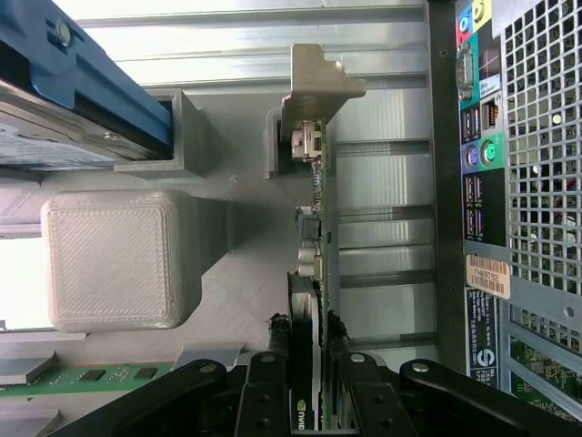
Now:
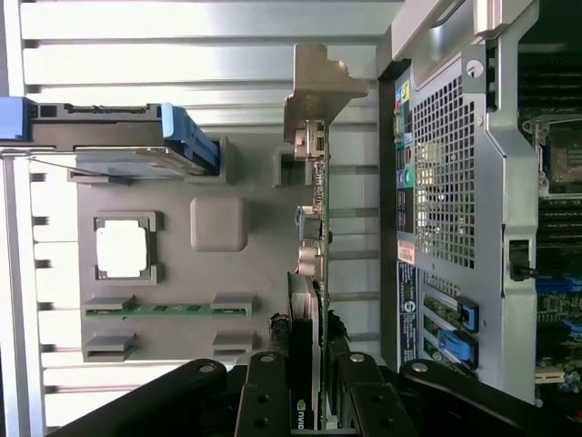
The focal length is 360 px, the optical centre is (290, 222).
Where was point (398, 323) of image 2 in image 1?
hidden
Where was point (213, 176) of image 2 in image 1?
[164, 160]
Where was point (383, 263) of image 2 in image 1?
[441, 290]
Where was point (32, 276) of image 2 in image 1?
out of view
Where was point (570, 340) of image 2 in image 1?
out of view
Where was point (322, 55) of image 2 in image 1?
moved
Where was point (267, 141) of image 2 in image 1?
[257, 106]
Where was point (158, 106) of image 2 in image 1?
out of view
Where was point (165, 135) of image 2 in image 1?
out of view
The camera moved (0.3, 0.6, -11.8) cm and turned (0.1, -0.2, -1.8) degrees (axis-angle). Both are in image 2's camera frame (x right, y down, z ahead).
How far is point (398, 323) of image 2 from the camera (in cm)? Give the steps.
In image 1: hidden, so can't triangulate
Depth ~ 32.5 cm
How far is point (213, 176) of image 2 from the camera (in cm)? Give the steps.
In image 1: (164, 160)
Lens distortion: small
With the camera's turn undone = (164, 160) rotated by (-0.1, 0.2, 1.8) degrees = (167, 157)
Parallax in x = 167 - 213 = -46 px
Pixels from centre = 167 - 290 = -123 px
Depth = (focal length * move right - pixels from centre * move ahead) / parallax = (360 * 0.3 - (-123) * (-11.8)) / (-46) = (108 - 1451.4) / (-46) = -1343.4 / (-46) = 29.2 cm
